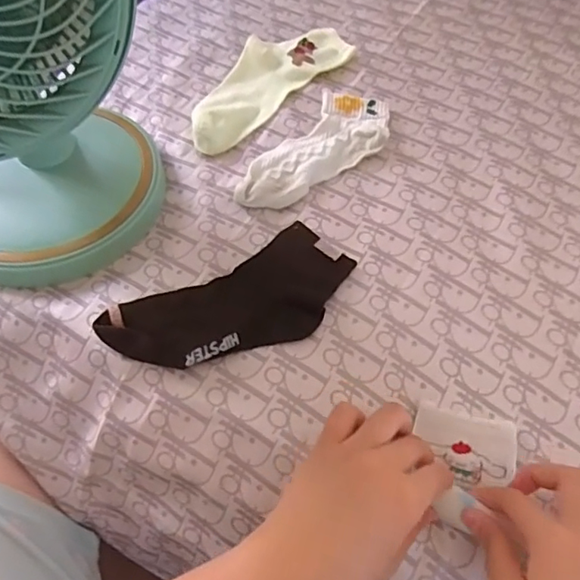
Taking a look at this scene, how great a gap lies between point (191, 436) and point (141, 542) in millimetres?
127

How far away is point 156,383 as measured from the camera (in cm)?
41.8

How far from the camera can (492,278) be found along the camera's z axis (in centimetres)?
45.5

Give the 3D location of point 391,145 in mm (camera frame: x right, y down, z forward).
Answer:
(103, -147, 535)

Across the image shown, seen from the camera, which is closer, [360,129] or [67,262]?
[67,262]

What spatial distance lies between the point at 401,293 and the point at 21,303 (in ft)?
1.076

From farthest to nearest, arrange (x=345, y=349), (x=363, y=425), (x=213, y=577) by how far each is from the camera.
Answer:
(x=345, y=349) > (x=363, y=425) > (x=213, y=577)

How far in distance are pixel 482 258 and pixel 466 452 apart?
17.3 cm

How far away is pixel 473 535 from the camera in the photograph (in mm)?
341

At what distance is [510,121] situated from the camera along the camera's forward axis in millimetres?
546

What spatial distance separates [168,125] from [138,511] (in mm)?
383

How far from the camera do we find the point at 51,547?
0.420 meters

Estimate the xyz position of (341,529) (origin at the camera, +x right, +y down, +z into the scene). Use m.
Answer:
(0.029, 0.133, 0.292)

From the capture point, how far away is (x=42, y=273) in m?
0.468

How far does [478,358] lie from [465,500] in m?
0.115

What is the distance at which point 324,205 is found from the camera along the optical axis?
19.60 inches

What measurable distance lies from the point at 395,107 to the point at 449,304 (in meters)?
0.238

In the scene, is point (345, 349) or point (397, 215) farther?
point (397, 215)

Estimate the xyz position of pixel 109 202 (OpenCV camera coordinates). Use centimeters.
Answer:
(-17.1, -8.3, 49.7)

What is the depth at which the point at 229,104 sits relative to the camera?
55.5cm

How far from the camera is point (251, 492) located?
39.4 cm

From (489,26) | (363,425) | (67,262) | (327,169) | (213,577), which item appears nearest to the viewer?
(213,577)

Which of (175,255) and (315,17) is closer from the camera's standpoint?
(175,255)
